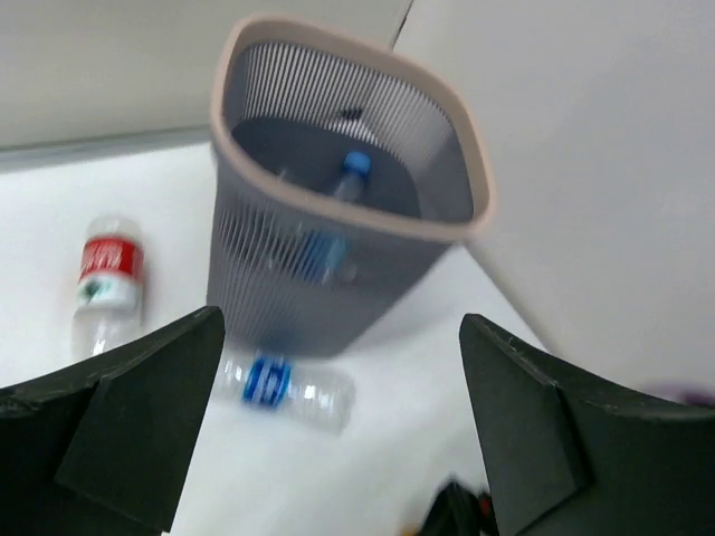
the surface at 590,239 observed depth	64.9 centimeters.
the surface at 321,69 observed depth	47.5 centimeters.
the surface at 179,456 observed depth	11.6 centimeters.
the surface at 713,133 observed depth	50.4 centimeters.
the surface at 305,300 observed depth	42.2 centimeters.
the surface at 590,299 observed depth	67.5 centimeters.
